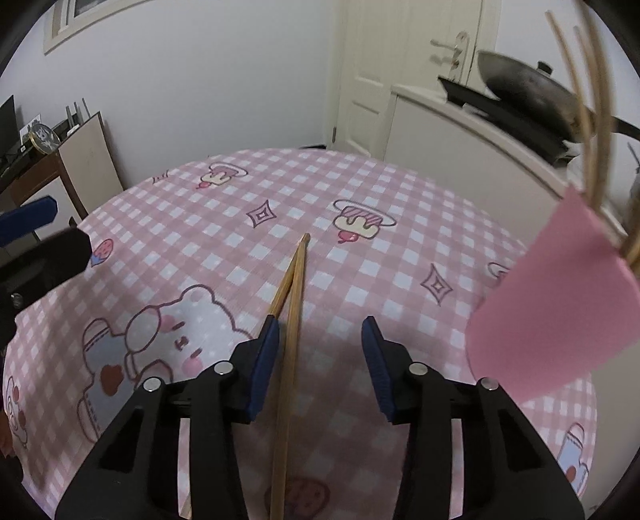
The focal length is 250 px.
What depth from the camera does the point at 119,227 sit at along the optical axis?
0.18m

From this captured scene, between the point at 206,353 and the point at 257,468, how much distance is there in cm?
6.7

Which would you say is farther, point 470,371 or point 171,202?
point 171,202

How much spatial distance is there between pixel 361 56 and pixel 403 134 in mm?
977

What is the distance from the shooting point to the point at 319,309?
0.14 metres

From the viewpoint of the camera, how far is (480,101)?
0.29 meters

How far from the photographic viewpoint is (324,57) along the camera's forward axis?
1.10 metres

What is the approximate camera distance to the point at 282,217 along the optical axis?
192 millimetres

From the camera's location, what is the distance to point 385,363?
3.31 inches

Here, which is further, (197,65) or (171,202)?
(197,65)

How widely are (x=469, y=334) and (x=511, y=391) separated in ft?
0.16

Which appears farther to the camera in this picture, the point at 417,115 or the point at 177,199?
the point at 417,115

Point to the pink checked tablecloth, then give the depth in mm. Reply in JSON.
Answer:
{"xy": [360, 256], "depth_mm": 170}

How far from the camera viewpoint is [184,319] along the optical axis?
12.9 centimetres

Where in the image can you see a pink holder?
[552,312]

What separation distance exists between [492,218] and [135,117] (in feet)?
4.99

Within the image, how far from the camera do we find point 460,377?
11.5 cm

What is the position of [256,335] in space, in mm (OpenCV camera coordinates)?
(-34, 40, 128)

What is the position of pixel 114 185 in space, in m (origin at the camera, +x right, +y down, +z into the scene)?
(-1.081, -0.400, 0.934)
